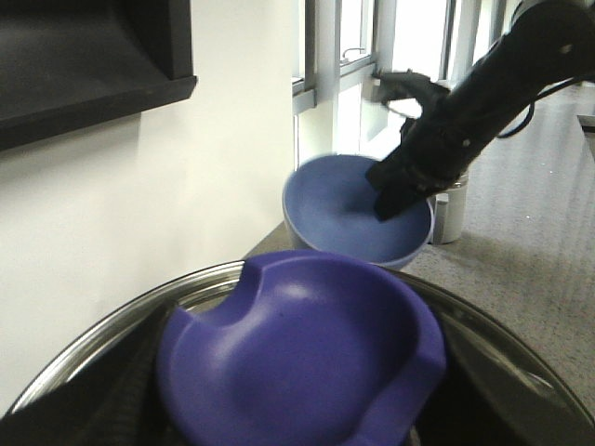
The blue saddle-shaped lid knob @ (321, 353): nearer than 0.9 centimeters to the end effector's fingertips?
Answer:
no
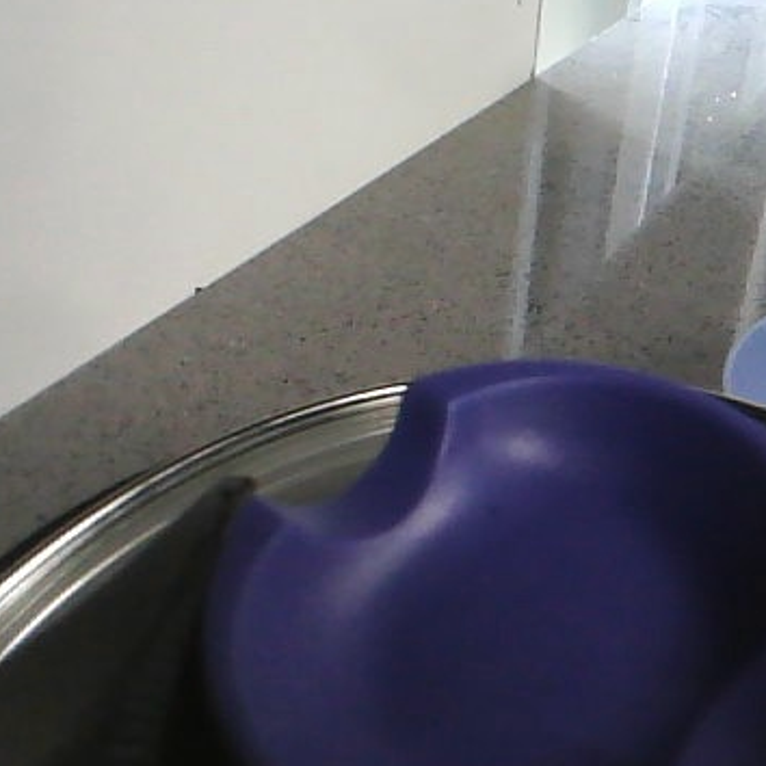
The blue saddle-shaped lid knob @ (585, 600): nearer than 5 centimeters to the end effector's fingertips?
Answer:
yes
